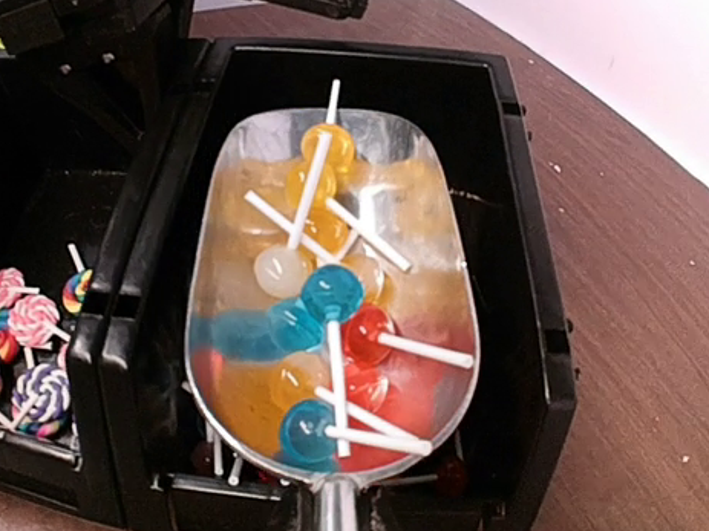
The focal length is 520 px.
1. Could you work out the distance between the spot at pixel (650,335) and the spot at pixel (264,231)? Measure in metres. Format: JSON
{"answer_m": 0.280}
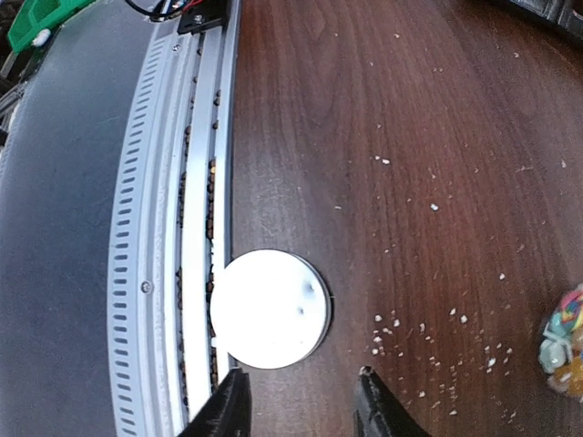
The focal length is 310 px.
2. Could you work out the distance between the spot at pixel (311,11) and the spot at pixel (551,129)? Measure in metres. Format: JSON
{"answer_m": 0.274}
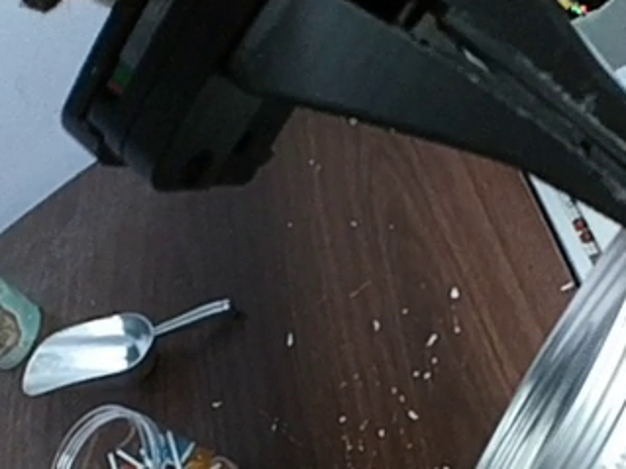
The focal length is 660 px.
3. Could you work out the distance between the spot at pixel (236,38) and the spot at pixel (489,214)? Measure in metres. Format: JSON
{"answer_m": 0.336}
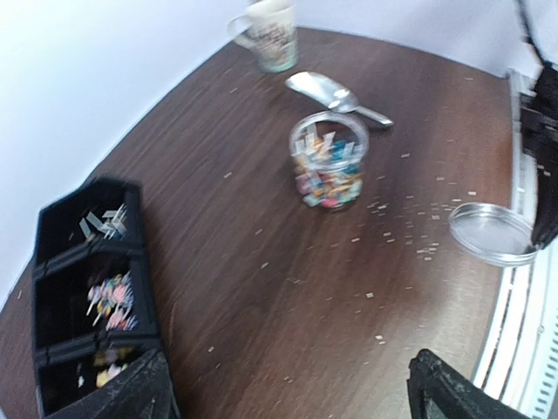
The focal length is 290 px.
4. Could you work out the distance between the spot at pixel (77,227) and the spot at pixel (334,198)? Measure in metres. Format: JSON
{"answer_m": 0.415}
